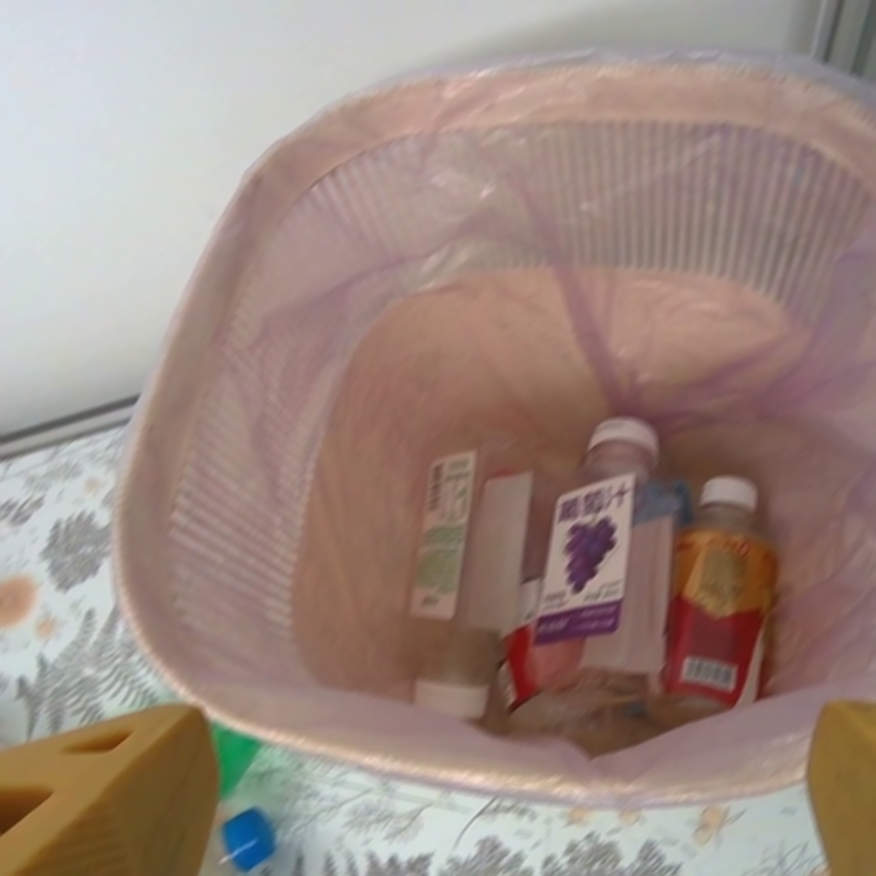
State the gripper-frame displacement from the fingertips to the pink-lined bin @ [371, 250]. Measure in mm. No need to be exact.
My fingers reach the pink-lined bin @ [371, 250] once I move 63 mm to the left, 5 mm up and 284 mm forward.
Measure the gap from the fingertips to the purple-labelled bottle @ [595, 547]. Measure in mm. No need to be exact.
Measured at the fingertips, my distance to the purple-labelled bottle @ [595, 547] is 309 mm.
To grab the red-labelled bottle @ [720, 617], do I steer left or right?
From the hand's current position, the red-labelled bottle @ [720, 617] is to the right.
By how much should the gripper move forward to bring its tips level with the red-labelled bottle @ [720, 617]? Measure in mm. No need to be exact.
Along where the gripper points, the separation between its tips and the red-labelled bottle @ [720, 617] is 233 mm.
